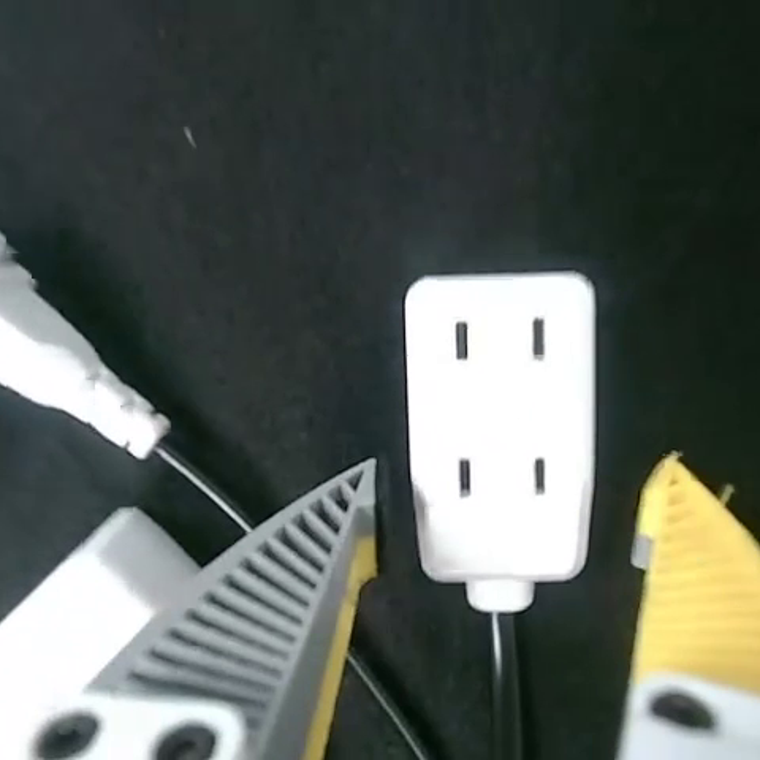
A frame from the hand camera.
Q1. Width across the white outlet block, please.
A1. 31 mm.

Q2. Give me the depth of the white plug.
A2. 117 mm.

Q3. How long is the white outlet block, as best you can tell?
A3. 57 mm.

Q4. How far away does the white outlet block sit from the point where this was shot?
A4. 121 mm.

